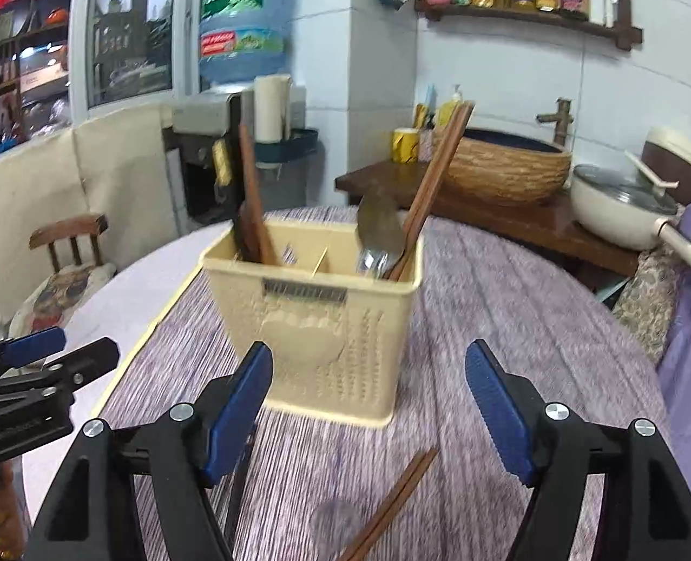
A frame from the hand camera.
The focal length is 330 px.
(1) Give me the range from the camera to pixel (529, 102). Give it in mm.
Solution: 817
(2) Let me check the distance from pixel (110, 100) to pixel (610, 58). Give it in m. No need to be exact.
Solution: 1.51
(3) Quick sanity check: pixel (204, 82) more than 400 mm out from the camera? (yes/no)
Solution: yes
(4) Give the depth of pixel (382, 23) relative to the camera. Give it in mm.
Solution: 757
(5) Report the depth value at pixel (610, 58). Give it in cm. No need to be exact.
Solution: 58
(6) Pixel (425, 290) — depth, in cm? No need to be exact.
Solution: 43
